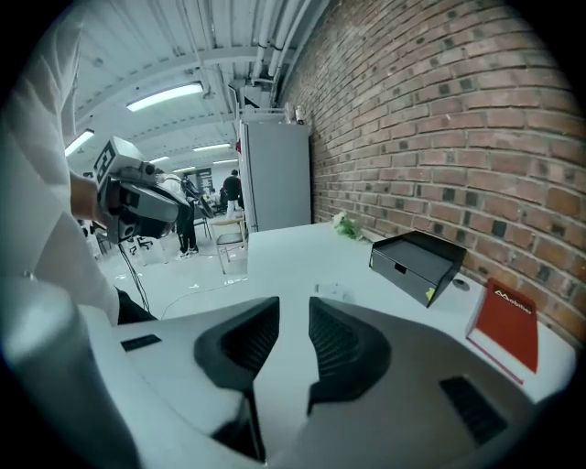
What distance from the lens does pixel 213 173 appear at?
4.124 metres

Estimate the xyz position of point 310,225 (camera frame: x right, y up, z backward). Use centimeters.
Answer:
(10.7, 3.2, -83.4)

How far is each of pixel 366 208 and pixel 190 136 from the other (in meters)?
4.961

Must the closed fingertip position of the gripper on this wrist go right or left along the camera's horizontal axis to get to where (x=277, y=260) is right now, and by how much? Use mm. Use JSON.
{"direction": "left", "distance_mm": 46}

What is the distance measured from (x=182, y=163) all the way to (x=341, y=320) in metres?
5.635

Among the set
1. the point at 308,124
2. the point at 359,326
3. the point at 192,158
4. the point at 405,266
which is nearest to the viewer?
the point at 359,326

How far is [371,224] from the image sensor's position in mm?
662

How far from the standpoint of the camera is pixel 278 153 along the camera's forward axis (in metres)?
1.007

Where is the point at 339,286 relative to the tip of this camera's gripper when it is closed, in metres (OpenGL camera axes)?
(0.122, -0.085, -0.216)

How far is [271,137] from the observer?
3.128ft

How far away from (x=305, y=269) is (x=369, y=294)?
190 mm

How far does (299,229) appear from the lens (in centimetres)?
77.3

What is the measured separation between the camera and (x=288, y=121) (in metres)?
1.405

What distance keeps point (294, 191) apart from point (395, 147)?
0.807m

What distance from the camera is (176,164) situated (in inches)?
140.04

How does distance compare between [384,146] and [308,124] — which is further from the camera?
[308,124]

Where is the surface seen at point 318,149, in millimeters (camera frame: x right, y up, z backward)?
(209, 684, -1056)

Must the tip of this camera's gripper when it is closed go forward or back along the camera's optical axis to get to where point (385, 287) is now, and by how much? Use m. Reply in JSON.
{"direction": "forward", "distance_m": 0.188}

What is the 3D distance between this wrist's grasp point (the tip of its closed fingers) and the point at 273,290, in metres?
0.243

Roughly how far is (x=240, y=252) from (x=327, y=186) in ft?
5.690

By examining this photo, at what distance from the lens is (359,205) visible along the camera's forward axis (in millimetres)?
726

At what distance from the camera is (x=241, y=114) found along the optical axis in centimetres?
129.1

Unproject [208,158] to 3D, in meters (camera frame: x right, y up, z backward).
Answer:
(-2.803, 2.383, -3.841)

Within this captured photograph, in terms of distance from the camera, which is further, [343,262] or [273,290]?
[343,262]

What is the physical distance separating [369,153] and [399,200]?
28.2 cm

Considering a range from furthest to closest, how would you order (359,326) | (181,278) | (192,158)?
(192,158)
(181,278)
(359,326)
